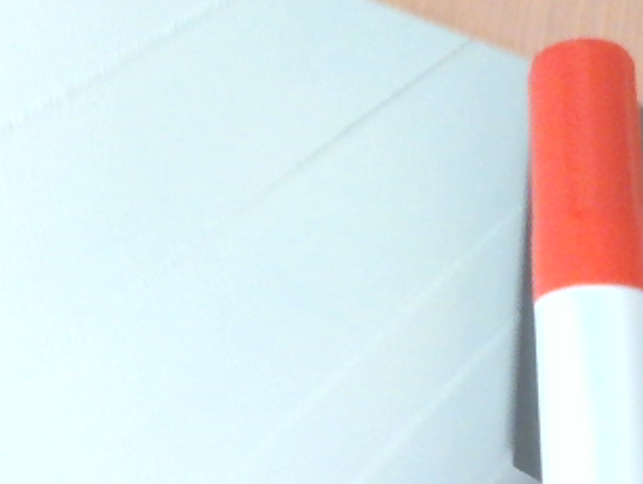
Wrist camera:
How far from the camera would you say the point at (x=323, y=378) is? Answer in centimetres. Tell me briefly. Close to 72.8 cm.
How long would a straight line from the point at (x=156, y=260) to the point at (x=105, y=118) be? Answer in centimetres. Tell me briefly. 8.6 cm
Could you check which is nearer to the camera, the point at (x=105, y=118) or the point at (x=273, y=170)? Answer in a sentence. That would be the point at (x=105, y=118).
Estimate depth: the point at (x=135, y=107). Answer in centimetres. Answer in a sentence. It's roughly 49.6 cm from the lens.
